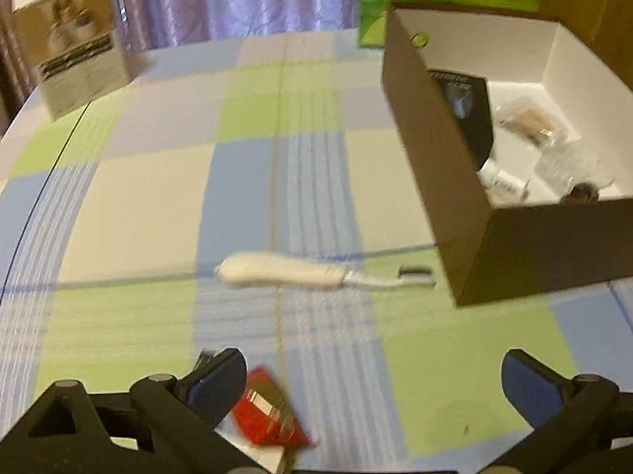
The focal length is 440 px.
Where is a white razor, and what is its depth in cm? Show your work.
Pixel: (291, 275)
Edges: (216, 267), (434, 277)
Apparent size = sqrt((434 - 216)^2 + (277 - 267)^2) = 218 px
Physical size ≈ 18.3 cm
Distance from the camera = focal length * physical size / apparent size = 440 * 18.3 / 218 = 36.9 cm
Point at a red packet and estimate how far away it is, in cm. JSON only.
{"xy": [268, 416], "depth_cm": 25.1}
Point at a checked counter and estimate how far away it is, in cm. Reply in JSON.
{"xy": [117, 227], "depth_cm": 37.2}
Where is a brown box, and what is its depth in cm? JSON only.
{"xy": [582, 245], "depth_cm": 30.3}
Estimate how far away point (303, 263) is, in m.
0.352
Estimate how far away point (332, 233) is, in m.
0.386
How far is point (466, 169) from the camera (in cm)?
28.7
